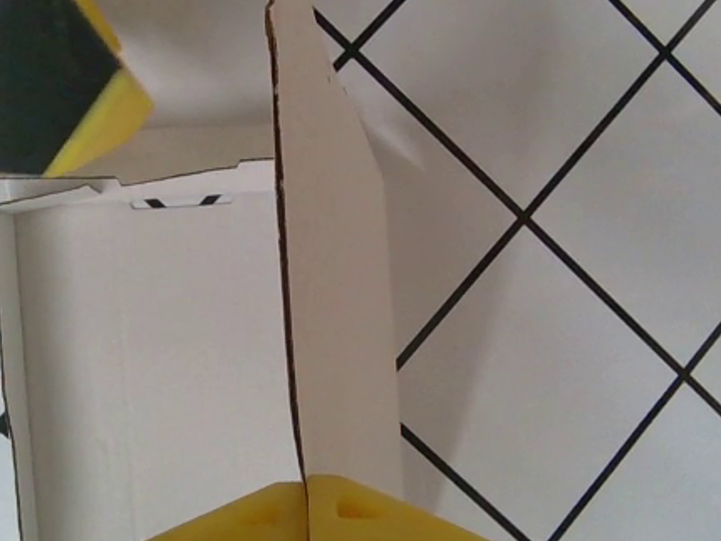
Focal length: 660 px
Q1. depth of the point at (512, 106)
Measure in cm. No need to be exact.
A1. 29 cm

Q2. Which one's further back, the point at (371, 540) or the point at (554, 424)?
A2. The point at (554, 424)

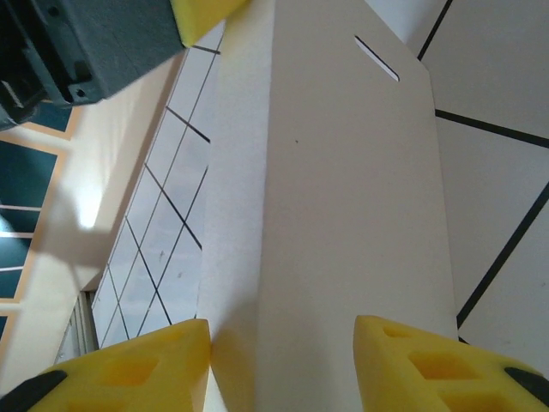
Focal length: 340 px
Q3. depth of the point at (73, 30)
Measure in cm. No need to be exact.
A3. 11 cm

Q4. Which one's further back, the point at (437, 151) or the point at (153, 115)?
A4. The point at (153, 115)

